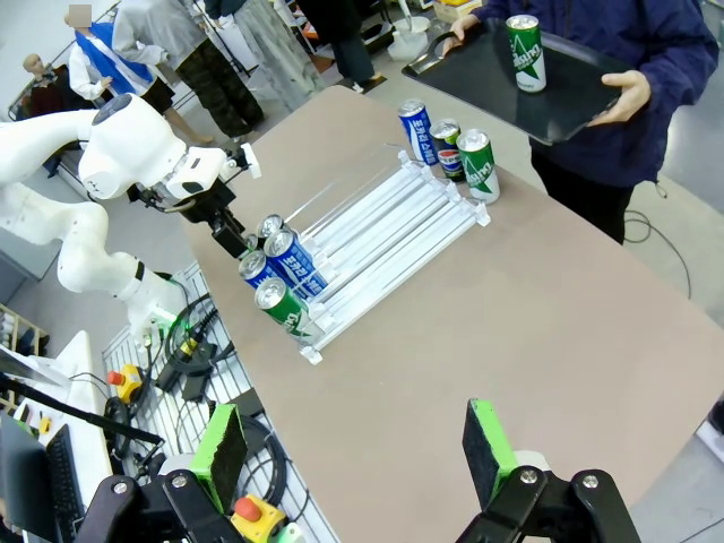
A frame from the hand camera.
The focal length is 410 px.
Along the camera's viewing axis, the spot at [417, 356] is 59.1 centimetres out.
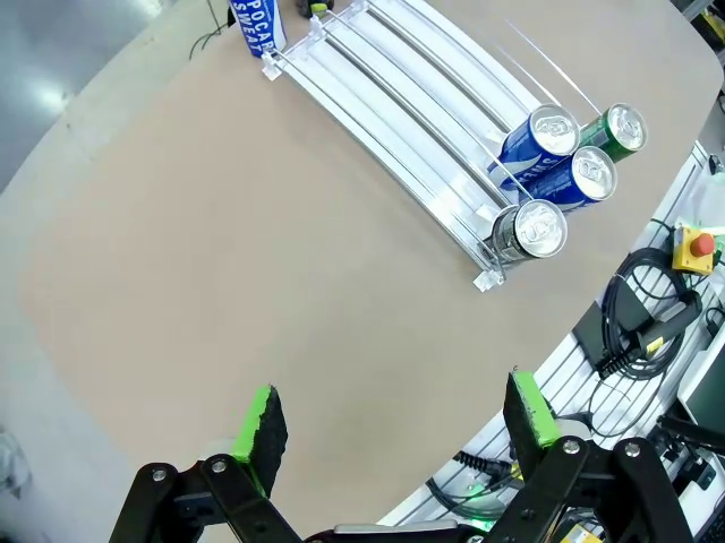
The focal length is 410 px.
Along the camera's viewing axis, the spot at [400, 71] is 46.6 centimetres out.
